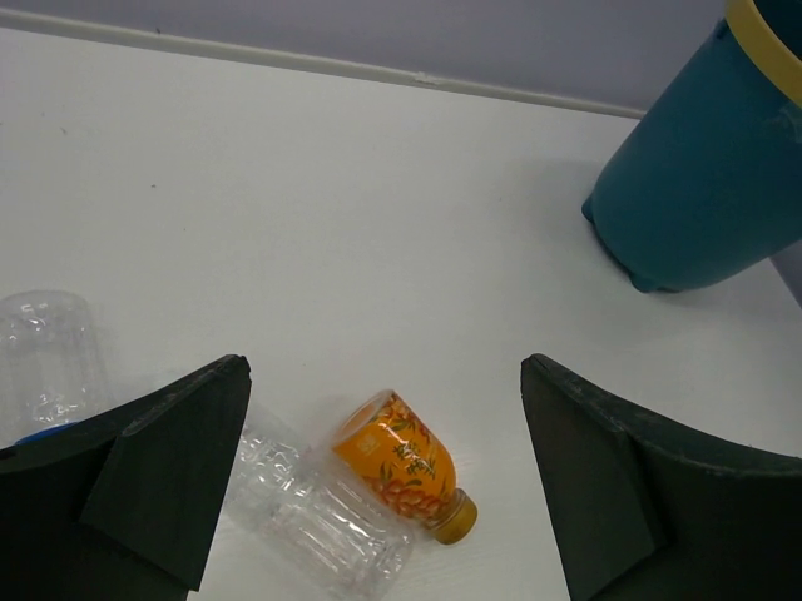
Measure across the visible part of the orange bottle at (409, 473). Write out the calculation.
True span ≈ 5.7 cm
Edge pixels: (383, 500), (440, 444)
Apparent span = √((440 - 383)² + (500 - 444)²) = 80 px
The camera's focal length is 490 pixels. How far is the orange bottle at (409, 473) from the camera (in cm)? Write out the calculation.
Distance from the camera = focal length × true span / apparent span = 490 × 5.7 / 80 = 34.9 cm
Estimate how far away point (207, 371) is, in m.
0.128
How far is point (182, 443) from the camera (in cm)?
10.6
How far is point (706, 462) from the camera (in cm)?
6.5
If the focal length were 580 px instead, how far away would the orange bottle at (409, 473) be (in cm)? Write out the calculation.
Distance from the camera = focal length × true span / apparent span = 580 × 5.7 / 80 = 41.3 cm
